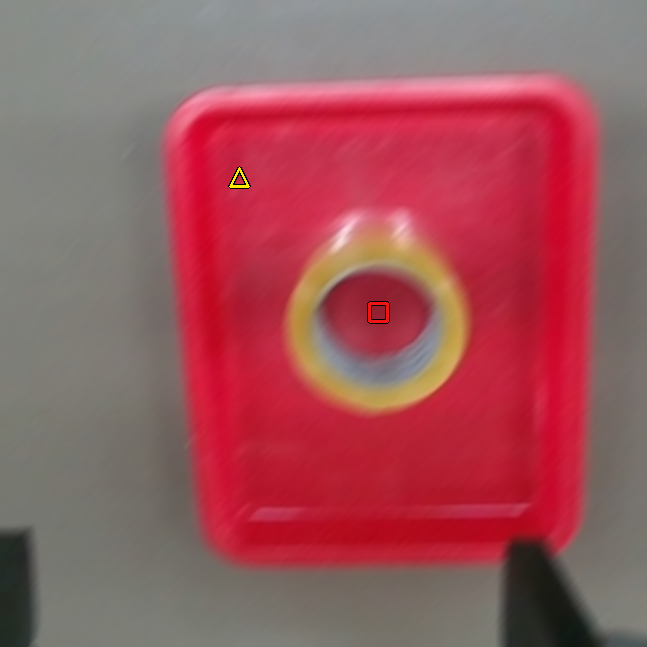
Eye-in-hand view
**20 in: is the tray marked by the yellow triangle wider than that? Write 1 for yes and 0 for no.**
0

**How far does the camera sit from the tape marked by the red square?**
Approx. 21.6 in

